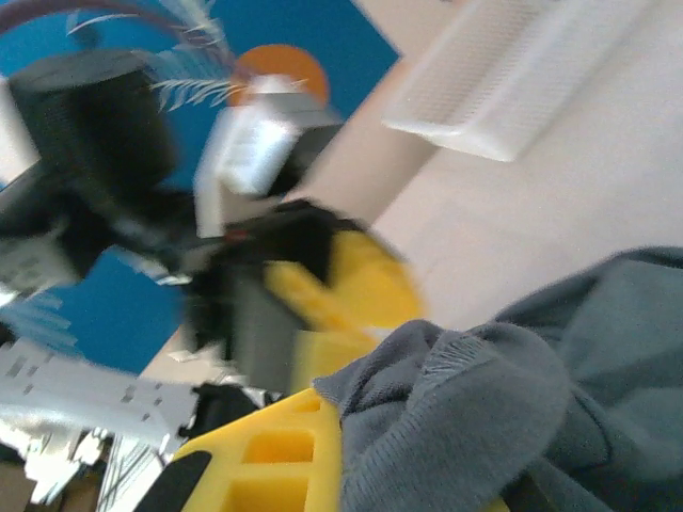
### camera-to-pixel column 289, row 38 minus camera-to-pixel column 466, row 451? Use mm.
About 559 millimetres.

### Which is closer: pixel column 635, row 490, pixel column 272, row 320?
Pixel column 272, row 320.

### Measure pixel column 272, row 320 to pixel column 635, row 490, straight line. Use mm.
About 209 millimetres.

### What's the distance from my viewpoint to pixel column 155, row 315? Use mm.
About 717 millimetres.

### What depth would a depth sensor at the camera report for pixel column 396, row 240? Use mm.
About 627 millimetres.

